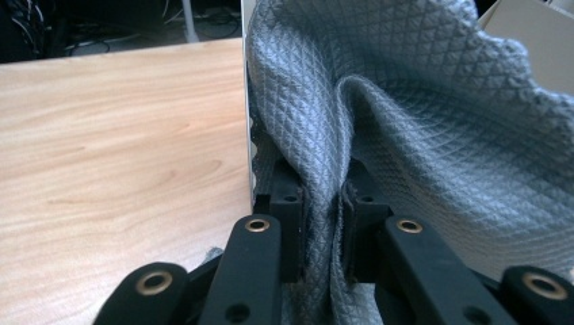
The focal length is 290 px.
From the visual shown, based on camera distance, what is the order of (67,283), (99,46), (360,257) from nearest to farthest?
(360,257)
(67,283)
(99,46)

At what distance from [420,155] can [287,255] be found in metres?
0.05

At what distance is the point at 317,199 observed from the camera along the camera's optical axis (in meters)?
0.09

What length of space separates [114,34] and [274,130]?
78.27 inches

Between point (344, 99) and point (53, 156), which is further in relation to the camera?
point (53, 156)

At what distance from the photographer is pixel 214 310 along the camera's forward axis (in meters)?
0.05

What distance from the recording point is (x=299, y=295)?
0.09 meters

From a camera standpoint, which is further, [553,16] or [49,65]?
[49,65]

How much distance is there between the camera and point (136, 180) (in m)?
0.26

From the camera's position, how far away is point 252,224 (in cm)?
7.3

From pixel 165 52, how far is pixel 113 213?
0.26 m

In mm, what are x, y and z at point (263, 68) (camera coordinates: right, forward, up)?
(-7, 87, 28)

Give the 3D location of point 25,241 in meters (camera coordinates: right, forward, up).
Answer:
(-0.190, 0.212, -0.058)

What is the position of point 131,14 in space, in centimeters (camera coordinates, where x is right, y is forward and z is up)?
(-82.2, 155.3, 79.1)

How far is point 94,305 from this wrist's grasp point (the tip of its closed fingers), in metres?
0.18

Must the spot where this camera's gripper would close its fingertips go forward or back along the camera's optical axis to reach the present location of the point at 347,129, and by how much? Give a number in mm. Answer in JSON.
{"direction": "back", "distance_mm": 18}

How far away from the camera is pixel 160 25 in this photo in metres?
1.58

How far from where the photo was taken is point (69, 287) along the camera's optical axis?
0.19 metres

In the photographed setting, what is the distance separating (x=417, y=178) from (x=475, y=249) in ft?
0.09

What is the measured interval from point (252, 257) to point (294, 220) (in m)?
0.02

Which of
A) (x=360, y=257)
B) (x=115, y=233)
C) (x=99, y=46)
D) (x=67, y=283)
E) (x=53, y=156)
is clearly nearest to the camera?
(x=360, y=257)

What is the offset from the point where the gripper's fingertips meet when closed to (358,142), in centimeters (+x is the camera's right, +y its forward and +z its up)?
(1.7, 0.2, 1.4)

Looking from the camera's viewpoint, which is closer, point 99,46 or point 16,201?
point 16,201

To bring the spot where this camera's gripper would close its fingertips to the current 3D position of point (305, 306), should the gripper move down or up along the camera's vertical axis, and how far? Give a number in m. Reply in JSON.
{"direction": "down", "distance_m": 0.035}

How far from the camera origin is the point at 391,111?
94mm

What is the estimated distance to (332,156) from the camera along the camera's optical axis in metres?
0.09

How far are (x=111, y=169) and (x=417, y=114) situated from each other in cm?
26.0
